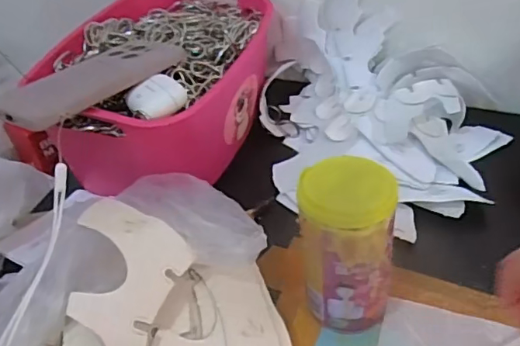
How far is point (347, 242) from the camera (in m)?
0.355
